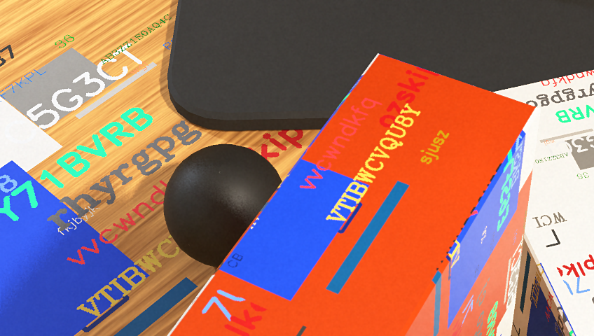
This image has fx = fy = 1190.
the ball @ (216, 199) depth (from camera) (cm) = 38.9
the surface at (213, 22) vs the surface at (558, 309) nearer = surface at (558, 309)
camera depth of the surface at (295, 289) (cm) = 21.4
depth margin the surface at (591, 261) over the surface at (408, 164) (cm) = 11.4
the surface at (62, 258) camera distance (cm) = 42.7
measured depth of the surface at (209, 118) (cm) = 45.8
est. distance the surface at (62, 258) to the surface at (408, 164) (cm) = 22.4
